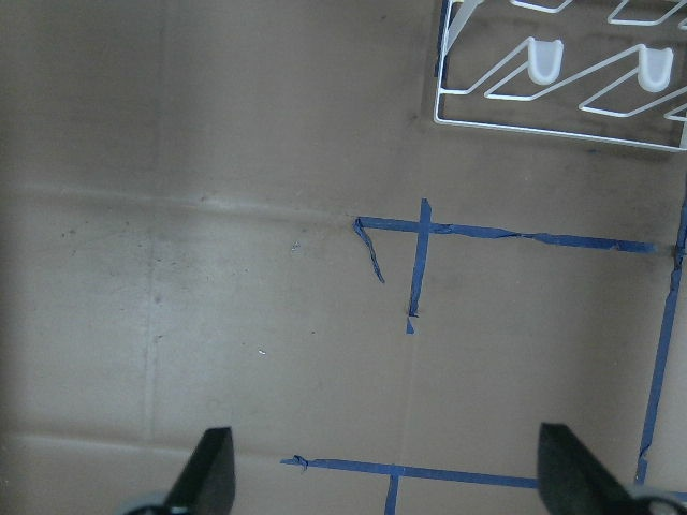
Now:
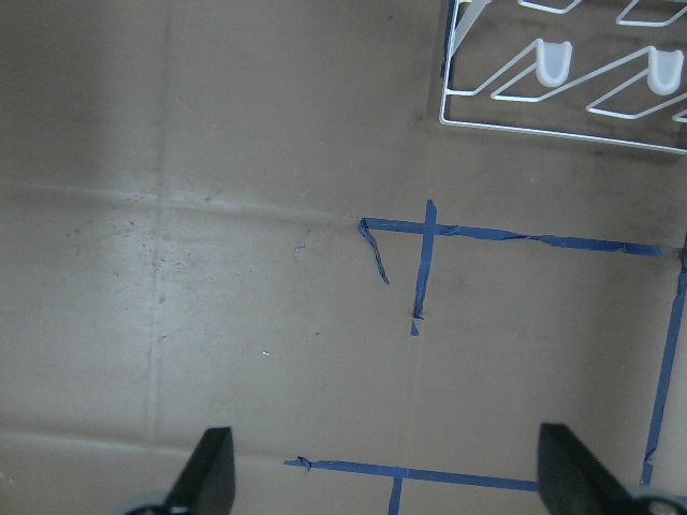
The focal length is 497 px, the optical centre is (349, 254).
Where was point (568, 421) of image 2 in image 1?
[566, 420]
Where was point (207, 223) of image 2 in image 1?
[203, 223]
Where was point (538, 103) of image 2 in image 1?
[530, 102]
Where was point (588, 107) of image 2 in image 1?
[581, 106]
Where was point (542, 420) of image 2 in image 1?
[541, 418]
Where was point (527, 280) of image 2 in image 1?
[522, 278]
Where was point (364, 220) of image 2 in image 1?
[359, 219]
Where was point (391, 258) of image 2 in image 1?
[386, 256]
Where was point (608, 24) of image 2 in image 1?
[600, 23]
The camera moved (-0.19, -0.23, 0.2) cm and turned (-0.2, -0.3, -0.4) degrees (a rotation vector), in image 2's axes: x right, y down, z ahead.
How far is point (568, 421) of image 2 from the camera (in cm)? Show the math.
In image 1: (566, 420)
Lens distortion: small
Without the rotation = (566, 420) rotated by (0.2, 0.3, 0.4) degrees = (568, 420)
Shift in y = 420 - 421 = -1 px, too small to triangulate
Depth by eye ≈ 47.8 cm
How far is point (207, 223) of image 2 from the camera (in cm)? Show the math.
In image 1: (203, 223)
Lens distortion: small
Without the rotation = (203, 223) rotated by (0.2, 0.3, 0.4) degrees = (206, 220)
Shift in y = 220 - 223 = -3 px, too small to triangulate
Depth by eye ≈ 46.3 cm
